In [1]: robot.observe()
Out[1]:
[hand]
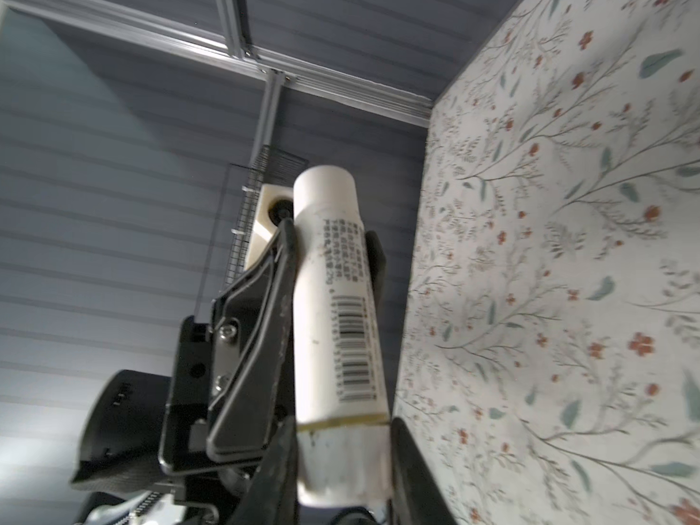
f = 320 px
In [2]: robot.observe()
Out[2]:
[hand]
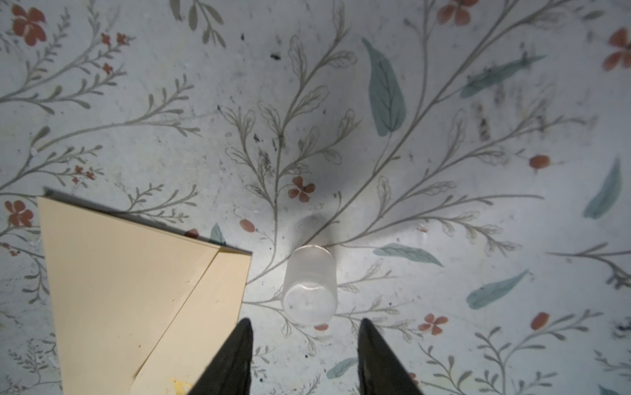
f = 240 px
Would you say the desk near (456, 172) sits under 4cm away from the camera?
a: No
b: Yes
a
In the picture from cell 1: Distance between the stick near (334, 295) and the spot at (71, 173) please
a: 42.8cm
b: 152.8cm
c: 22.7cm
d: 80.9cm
d
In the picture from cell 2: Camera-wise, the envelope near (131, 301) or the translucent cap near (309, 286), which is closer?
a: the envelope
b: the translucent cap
b
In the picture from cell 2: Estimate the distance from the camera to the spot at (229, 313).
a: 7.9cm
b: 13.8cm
b
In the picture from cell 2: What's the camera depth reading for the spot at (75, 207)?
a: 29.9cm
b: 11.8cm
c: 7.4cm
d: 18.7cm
b
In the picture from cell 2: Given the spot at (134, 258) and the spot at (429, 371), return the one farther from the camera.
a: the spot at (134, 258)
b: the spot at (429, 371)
b
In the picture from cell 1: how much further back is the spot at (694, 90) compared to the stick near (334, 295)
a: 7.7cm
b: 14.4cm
b
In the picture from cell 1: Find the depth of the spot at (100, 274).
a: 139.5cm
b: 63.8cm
b
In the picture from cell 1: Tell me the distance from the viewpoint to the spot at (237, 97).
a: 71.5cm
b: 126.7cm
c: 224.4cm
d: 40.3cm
a
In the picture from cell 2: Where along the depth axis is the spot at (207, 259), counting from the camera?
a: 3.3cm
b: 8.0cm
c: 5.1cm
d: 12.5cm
d
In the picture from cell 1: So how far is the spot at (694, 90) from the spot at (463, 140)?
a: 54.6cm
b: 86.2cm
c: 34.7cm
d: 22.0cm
c
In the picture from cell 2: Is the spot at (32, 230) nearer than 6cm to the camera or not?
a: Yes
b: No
b
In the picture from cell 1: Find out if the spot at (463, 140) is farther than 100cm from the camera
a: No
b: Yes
a
